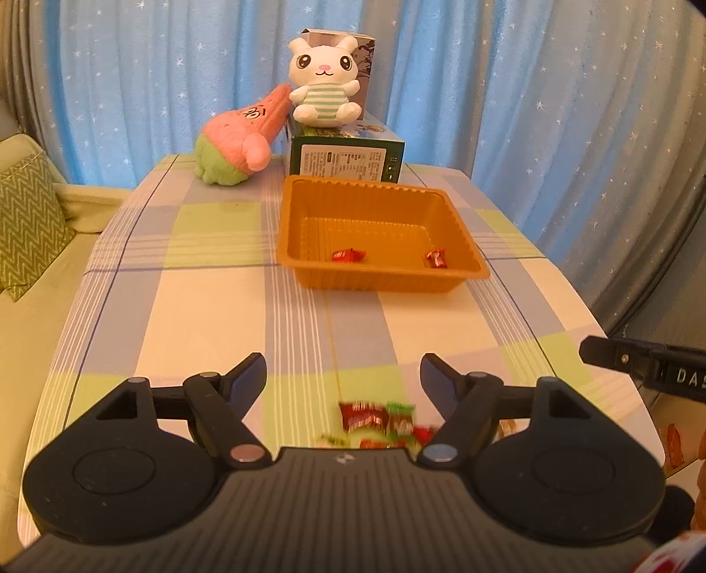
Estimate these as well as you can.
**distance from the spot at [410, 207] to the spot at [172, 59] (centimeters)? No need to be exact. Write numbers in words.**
eighty-one centimetres

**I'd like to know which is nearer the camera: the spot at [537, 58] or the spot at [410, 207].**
the spot at [410, 207]

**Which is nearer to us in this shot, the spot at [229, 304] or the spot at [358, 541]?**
the spot at [358, 541]

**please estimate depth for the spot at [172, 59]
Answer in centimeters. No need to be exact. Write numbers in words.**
seventy centimetres

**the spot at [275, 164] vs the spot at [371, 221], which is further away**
the spot at [275, 164]

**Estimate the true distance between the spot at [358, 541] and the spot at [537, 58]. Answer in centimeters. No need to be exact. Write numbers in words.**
one hundred four centimetres

